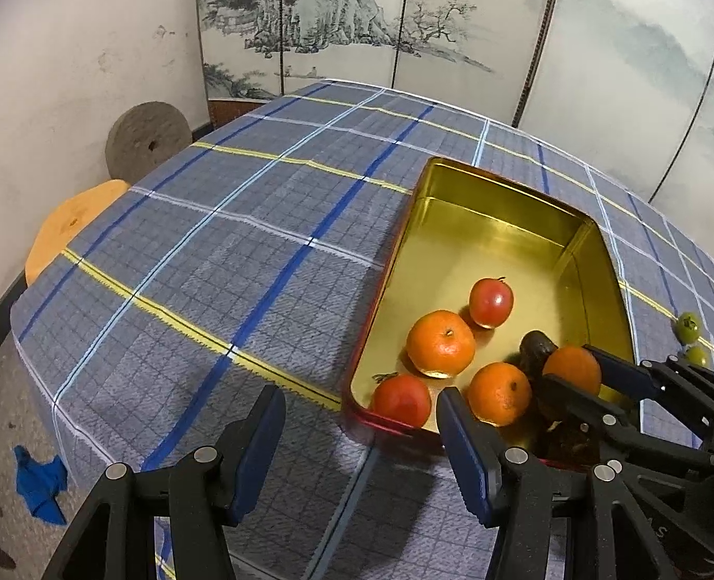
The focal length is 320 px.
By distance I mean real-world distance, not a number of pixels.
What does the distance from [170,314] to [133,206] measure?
6.69 inches

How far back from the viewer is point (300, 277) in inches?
9.02

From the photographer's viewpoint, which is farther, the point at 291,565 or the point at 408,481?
the point at 408,481

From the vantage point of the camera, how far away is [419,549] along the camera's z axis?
12.2cm

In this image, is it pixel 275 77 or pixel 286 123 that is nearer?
pixel 286 123

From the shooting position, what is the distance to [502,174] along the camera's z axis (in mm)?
363

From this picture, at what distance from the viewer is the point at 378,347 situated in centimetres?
19.7

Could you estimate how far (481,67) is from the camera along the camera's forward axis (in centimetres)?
72.2

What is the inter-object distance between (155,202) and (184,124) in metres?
1.38

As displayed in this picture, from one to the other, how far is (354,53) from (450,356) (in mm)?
1218

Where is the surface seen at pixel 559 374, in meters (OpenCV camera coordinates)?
(0.109, 0.044, 0.144)

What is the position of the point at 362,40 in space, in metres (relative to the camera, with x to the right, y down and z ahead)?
(0.017, -0.914, 0.908)

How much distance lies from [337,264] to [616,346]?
0.22 metres

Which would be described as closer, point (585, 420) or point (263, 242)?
point (585, 420)

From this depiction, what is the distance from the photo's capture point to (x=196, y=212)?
0.886 ft

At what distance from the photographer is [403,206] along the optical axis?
292mm

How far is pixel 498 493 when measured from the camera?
61 mm

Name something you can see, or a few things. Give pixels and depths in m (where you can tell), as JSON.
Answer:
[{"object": "blue scrap", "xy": [40, 481]}, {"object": "grey stone disc", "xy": [148, 140], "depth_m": 1.124}, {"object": "orange stool", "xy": [74, 227]}, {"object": "table", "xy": [232, 247], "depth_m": 0.243}, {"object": "painted folding screen", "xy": [410, 19]}, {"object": "gold tin box", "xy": [492, 201], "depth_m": 0.278}]
